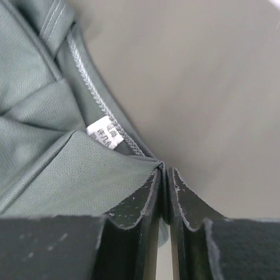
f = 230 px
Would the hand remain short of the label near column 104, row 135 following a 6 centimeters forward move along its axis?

No

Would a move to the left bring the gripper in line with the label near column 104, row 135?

Yes

